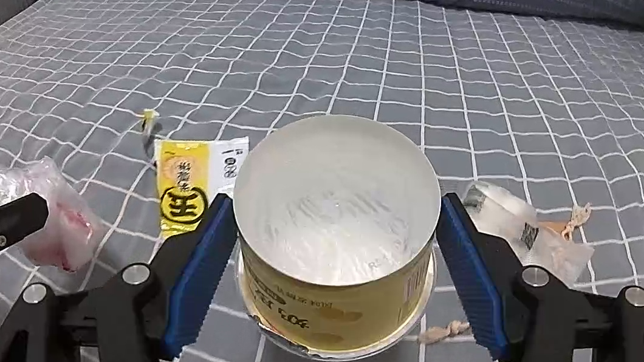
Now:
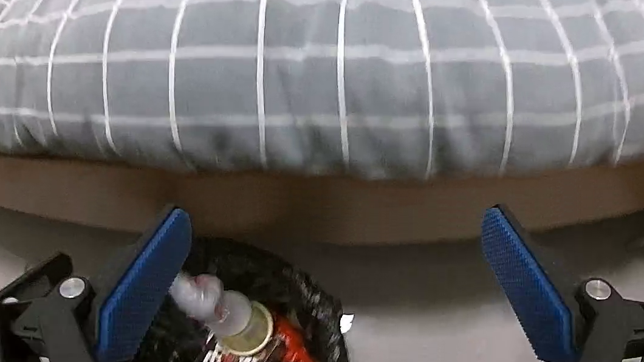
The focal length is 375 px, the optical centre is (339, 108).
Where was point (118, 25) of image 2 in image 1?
out of view
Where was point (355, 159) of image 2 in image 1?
out of view
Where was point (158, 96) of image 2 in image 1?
out of view
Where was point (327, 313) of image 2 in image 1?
out of view
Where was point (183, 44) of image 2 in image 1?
out of view
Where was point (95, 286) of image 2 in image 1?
on the gripper
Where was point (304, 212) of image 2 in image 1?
out of view
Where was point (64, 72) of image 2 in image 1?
out of view
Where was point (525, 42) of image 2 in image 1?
out of view
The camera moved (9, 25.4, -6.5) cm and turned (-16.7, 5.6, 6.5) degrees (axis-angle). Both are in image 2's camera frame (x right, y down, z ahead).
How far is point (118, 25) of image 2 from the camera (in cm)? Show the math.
Same point in image 1: out of view, so can't triangulate
Estimated depth: about 19.5 cm
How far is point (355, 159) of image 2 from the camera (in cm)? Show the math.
Same point in image 1: out of view, so can't triangulate
Estimated depth: about 20.5 cm
